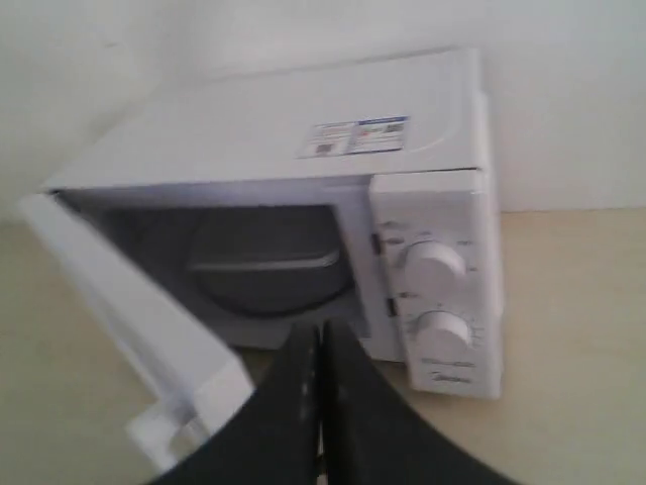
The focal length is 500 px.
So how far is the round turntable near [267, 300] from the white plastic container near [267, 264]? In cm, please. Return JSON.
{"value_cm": 6.4}

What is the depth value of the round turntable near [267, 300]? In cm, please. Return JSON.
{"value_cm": 59.5}

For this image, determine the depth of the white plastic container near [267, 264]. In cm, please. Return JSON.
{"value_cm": 55.2}

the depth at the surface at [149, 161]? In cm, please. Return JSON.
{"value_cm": 49.5}

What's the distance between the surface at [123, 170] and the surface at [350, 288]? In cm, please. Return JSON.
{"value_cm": 27.9}

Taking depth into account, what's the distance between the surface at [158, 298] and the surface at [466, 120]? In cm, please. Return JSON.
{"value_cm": 28.3}

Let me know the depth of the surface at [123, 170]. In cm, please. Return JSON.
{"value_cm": 48.9}

